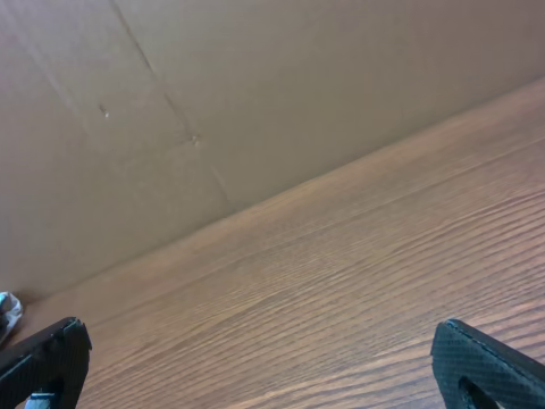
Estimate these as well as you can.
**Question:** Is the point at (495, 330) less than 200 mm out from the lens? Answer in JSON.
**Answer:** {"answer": false}

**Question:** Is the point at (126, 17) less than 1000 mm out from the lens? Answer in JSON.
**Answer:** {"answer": true}

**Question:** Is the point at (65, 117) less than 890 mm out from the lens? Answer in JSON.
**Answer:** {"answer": true}

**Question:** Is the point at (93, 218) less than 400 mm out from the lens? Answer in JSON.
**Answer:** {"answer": false}

